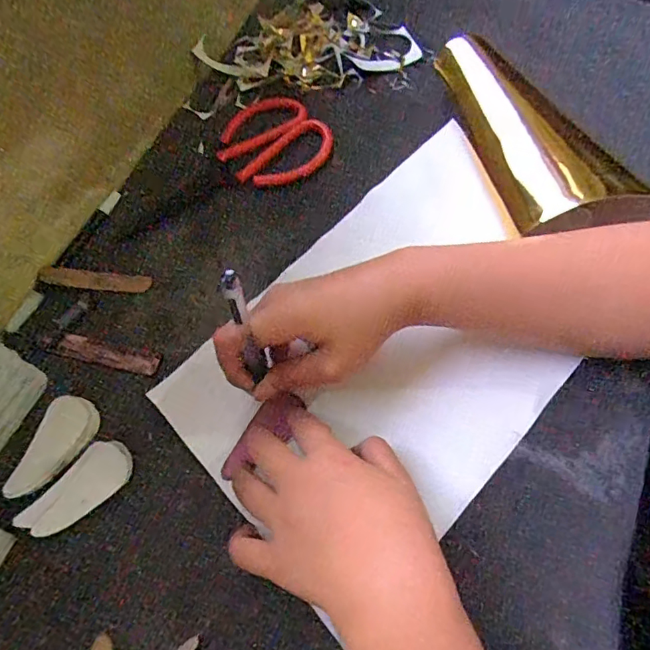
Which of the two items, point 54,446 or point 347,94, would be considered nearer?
point 54,446

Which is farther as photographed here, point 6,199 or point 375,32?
point 375,32

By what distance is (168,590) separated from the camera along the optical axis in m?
0.30

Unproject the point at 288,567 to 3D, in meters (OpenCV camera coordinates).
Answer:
(-0.018, 0.120, 0.249)

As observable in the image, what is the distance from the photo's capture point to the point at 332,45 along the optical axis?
0.49 meters

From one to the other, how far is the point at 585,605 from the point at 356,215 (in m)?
0.31

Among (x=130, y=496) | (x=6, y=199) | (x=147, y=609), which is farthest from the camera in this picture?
(x=6, y=199)

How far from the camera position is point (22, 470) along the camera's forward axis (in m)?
0.33

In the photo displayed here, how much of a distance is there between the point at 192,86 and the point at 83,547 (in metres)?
0.41

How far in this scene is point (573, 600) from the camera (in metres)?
0.29

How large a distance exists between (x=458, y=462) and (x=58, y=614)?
259 mm

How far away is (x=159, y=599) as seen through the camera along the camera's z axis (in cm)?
30.2

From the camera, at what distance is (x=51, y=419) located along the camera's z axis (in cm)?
34.8

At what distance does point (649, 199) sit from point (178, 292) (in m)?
0.34

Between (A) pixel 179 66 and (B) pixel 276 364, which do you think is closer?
(B) pixel 276 364

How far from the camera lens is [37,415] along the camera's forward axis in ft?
1.21

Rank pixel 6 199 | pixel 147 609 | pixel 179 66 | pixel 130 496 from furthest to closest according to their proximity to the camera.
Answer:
pixel 179 66, pixel 6 199, pixel 130 496, pixel 147 609

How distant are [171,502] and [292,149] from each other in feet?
1.01

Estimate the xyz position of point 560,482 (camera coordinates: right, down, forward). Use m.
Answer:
(0.147, 0.099, 0.315)

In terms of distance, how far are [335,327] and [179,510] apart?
157mm

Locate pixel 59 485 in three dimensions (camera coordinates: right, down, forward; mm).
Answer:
(-173, 104, 327)

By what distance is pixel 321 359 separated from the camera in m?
0.31

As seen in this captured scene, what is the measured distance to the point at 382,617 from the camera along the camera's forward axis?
8.81 inches
